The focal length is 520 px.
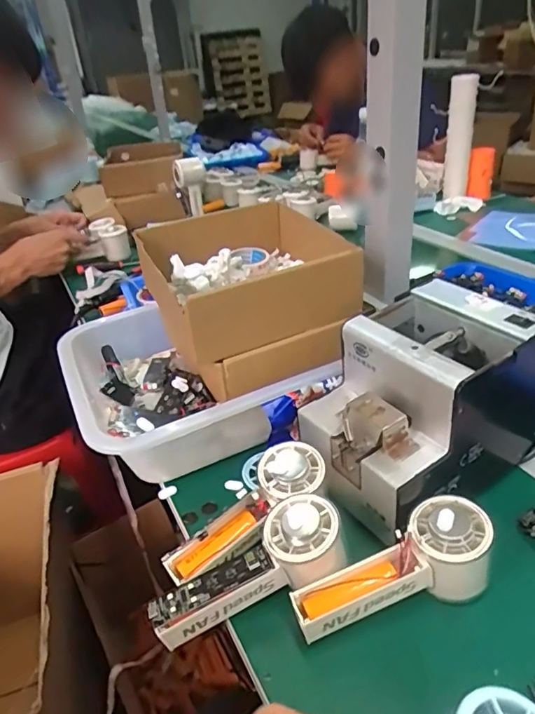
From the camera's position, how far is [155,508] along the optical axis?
1.134 m

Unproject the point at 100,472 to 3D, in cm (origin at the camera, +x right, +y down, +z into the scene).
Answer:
(-36.5, 25.2, 114.4)

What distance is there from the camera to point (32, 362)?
110.7 centimetres

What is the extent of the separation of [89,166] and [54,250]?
394mm

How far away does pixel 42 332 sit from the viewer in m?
1.172

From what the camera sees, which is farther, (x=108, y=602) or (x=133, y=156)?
(x=133, y=156)

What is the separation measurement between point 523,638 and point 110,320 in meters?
0.521

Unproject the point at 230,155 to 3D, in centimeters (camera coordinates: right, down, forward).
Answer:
(-11.9, -65.3, 169.9)

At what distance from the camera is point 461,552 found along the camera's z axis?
1.183 ft

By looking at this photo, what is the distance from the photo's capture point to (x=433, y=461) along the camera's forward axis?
398 millimetres

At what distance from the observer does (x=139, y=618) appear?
1184mm

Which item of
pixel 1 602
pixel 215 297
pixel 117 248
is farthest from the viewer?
pixel 1 602

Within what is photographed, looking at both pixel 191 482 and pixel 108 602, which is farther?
pixel 108 602

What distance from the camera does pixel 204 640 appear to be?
1078 millimetres

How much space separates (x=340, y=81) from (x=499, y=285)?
0.955 m

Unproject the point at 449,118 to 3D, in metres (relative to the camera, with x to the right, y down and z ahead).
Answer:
(0.375, -0.489, 1.078)

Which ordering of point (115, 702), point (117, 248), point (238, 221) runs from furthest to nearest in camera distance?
point (117, 248) → point (115, 702) → point (238, 221)

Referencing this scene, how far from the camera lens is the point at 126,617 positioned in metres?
1.174

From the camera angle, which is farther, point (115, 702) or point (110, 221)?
point (110, 221)

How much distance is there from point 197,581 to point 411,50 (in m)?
0.488

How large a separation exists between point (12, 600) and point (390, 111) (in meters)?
1.267

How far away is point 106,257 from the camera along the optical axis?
102.5 cm

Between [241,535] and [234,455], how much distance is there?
121 mm
